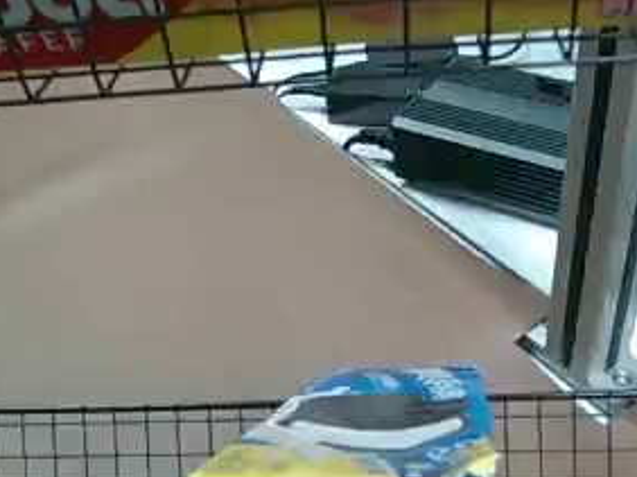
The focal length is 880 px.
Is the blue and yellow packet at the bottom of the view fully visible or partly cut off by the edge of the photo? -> Partly cut off
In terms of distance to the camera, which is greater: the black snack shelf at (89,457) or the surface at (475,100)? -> surface at (475,100)
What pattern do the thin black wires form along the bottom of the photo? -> A square grid
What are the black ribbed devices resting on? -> The black ribbed devices are resting on a white surface.
